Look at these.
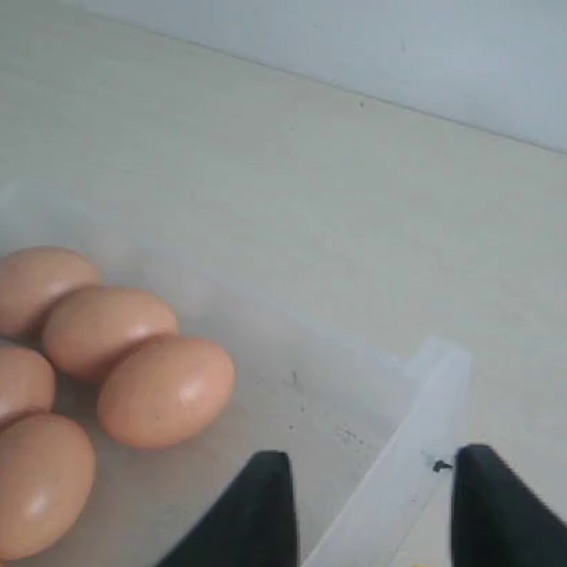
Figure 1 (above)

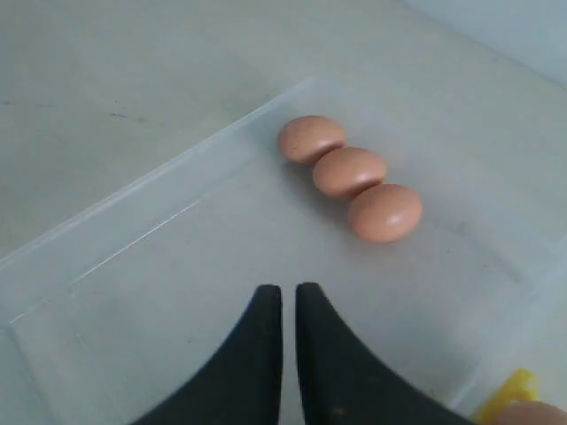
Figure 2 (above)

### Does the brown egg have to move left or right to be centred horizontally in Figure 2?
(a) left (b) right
a

